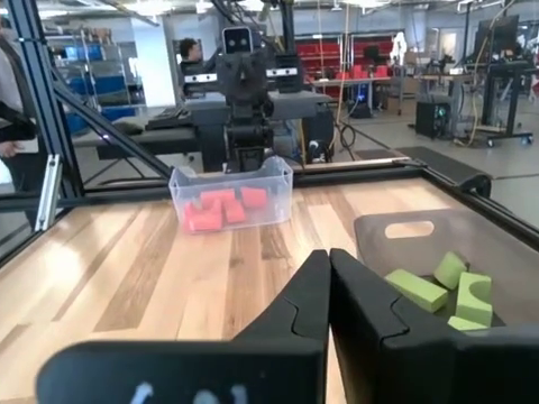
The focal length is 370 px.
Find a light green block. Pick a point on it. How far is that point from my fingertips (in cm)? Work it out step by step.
Where the fingertips would meet: at (327, 265), depth ≈ 10.9 cm
Light green block: at (427, 295), depth ≈ 36.5 cm
Forward = object depth − fingertip depth = 36.5 − 10.9 = 25.6 cm
Right of the fingertips ≈ 12.5 cm
Down from the fingertips ≈ 7.4 cm
Straight-line distance = √(forward² + right² + down²) = √(25.6² + 12.5² + 7.4²) = 29.4 cm
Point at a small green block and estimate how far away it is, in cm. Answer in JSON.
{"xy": [451, 267], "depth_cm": 39.8}
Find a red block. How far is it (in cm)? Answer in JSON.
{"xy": [252, 194], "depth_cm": 57.2}
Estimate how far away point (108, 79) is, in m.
4.649
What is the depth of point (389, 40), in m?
4.905
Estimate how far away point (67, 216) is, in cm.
67.7
